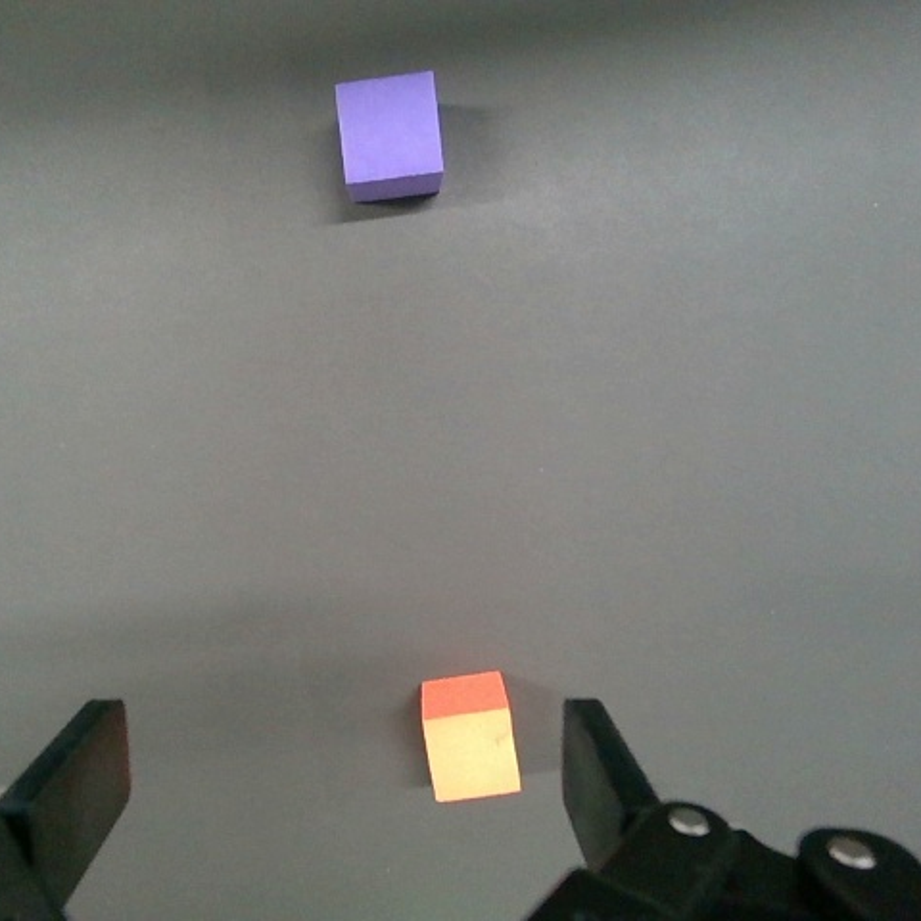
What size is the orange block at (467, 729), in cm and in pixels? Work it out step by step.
True size ≈ 8.4 cm
Edge pixels: (459, 675), (478, 797)
Size in the image = √((478 - 459)² + (797 - 675)²) = 123 px
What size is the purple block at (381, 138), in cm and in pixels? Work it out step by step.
True size ≈ 6.0 cm
Edge pixels: (342, 143), (439, 131)
Size in the image = √((439 - 342)² + (143 - 131)²) = 98 px
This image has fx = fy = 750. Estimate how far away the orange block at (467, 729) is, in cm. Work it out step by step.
Depth = focal length × true size / size in the image = 750 × 8.4 / 123 = 51.2 cm
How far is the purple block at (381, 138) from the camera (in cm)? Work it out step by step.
Depth = focal length × true size / size in the image = 750 × 6.0 / 98 = 45.9 cm
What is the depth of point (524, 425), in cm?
53.4
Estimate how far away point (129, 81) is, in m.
0.513
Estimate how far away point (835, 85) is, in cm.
49.1
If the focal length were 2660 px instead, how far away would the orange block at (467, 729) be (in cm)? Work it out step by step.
Depth = focal length × true size / size in the image = 2660 × 8.4 / 123 = 181.7 cm
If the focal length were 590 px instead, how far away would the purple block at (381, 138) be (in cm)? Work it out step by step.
Depth = focal length × true size / size in the image = 590 × 6.0 / 98 = 36.1 cm
